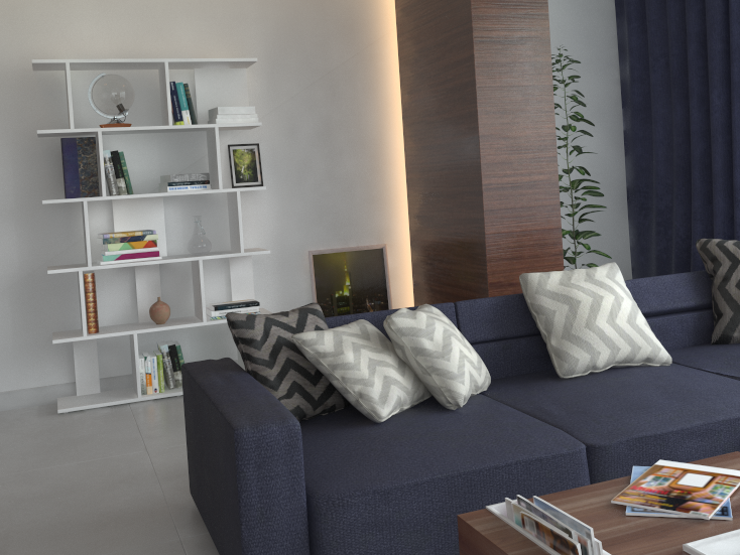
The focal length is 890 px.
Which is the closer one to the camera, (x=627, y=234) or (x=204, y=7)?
(x=204, y=7)

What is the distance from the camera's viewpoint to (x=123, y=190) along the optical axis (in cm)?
484

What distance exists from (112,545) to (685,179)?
13.1 feet

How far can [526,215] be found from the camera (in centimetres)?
459

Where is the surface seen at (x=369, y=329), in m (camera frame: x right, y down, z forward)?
(0.00, 0.18, 3.17)

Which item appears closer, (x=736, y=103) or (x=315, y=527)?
(x=315, y=527)

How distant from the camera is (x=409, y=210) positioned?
17.9 ft

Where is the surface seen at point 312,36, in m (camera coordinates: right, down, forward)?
(-0.35, -1.46, 5.32)

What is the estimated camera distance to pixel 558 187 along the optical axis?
4.64 m

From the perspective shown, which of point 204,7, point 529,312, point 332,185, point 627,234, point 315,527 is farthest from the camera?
point 627,234

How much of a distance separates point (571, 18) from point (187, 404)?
3917mm

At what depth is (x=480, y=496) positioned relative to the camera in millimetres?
2482

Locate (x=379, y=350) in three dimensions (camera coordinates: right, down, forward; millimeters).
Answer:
(34, 244, 3056)

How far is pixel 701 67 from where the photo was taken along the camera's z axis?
517 cm

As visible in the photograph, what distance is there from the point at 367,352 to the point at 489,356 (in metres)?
0.65

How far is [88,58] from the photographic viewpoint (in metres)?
4.92

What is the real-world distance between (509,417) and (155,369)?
2587 millimetres

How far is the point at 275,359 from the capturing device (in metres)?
2.97

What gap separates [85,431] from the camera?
4377 mm

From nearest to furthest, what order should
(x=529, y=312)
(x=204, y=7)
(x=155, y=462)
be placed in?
(x=529, y=312) → (x=155, y=462) → (x=204, y=7)

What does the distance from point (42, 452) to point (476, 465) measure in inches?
92.8

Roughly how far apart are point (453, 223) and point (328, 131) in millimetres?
1068

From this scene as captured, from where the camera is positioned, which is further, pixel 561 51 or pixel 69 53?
pixel 561 51
